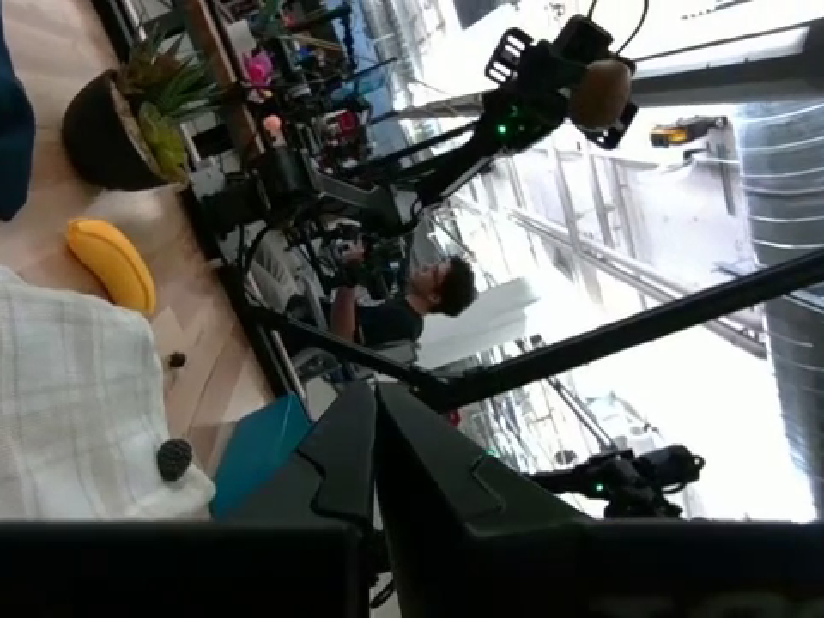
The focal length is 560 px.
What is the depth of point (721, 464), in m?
3.41
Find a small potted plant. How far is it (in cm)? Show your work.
Position in the image: (131, 105)
Edges: (111, 188), (161, 40)
Size in pixels = √((161 - 111)² + (188 - 40)²) = 156 px
Real size ≈ 13.6 cm
Distance = focal length × real size / size in pixels = 560 × 13.6 / 156 = 48.8 cm
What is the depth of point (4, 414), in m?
0.25
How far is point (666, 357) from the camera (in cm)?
367.6
